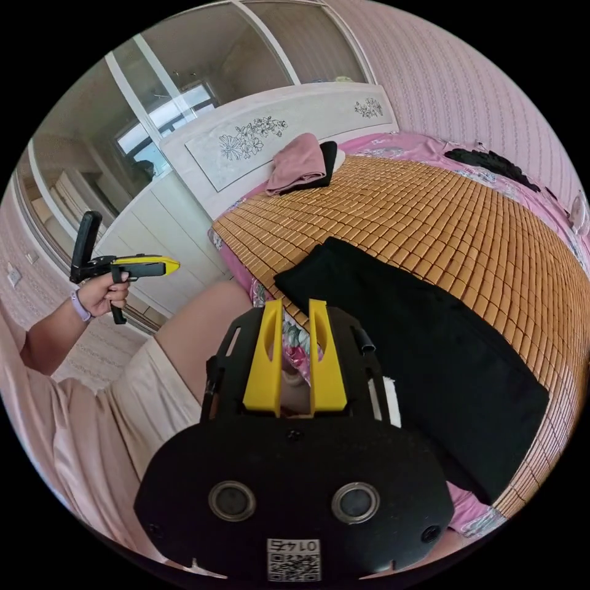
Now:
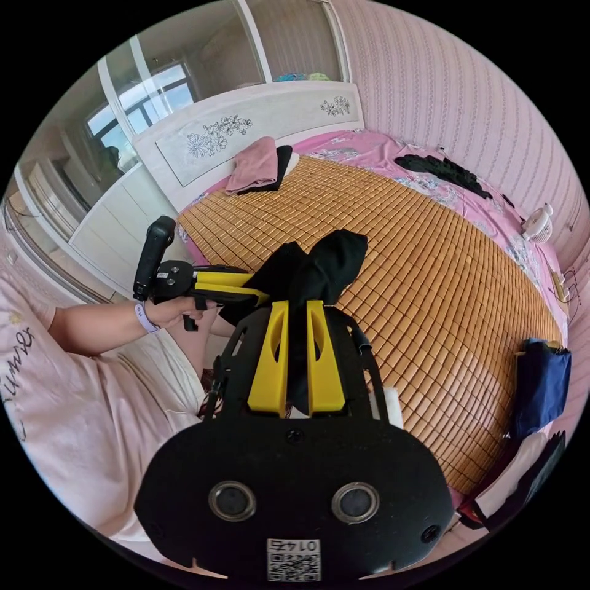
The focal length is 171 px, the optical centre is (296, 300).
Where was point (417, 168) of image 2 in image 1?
[470, 161]
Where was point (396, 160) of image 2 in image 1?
[446, 155]
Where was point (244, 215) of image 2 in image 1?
[292, 213]
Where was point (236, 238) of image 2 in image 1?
[284, 237]
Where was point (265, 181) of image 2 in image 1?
[313, 176]
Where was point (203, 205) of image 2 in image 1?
[240, 209]
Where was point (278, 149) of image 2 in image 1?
[321, 145]
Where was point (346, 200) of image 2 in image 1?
[416, 190]
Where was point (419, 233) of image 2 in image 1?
[505, 228]
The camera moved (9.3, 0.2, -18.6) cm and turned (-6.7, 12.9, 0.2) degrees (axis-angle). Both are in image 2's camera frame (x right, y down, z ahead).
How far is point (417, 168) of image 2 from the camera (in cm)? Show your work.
Same point in image 1: (470, 161)
Lens distortion: too large to triangulate
Depth by eye: about 74.7 cm
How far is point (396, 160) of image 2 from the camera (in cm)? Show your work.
Same point in image 1: (446, 155)
Lens distortion: too large to triangulate
Depth by eye: about 81.4 cm
